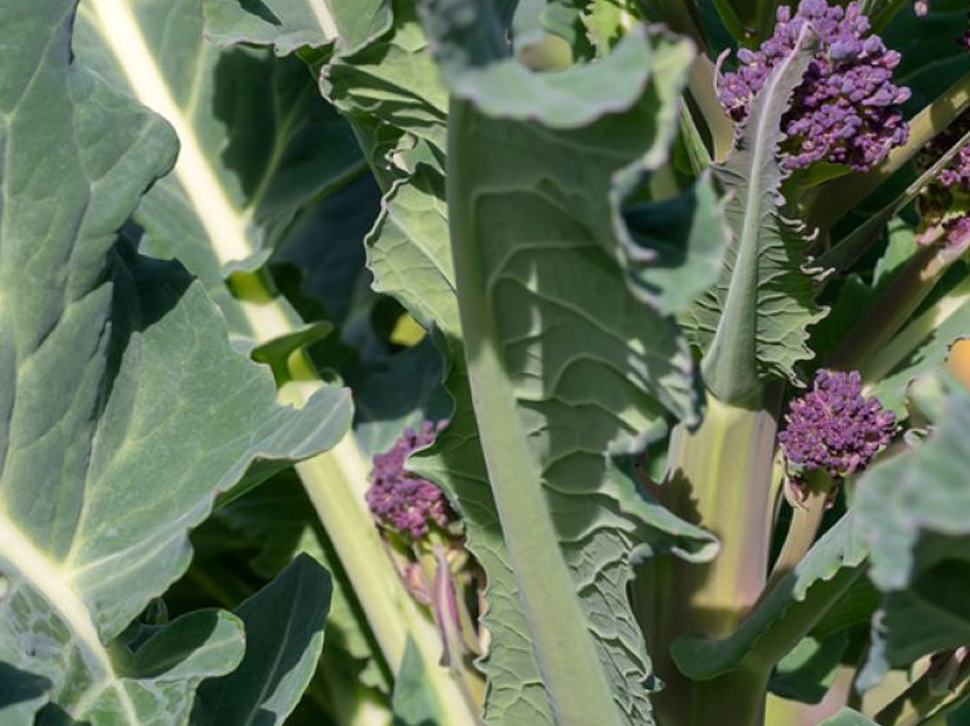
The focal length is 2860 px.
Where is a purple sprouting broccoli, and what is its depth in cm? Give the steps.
Position in the image: (826, 88)
Opposite edges: (770, 39), (896, 146)
Size in pixels = √((896 − 770)² + (146 − 39)²) = 165 px
True size ≈ 3.7 cm
Depth = focal length × true size ÷ size in pixels = 2860 × 3.7 ÷ 165 = 64.1 cm
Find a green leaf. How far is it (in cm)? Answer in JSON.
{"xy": [578, 395], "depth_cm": 58.8}
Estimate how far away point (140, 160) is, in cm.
64.1
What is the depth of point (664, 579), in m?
0.683
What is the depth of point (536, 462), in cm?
60.3
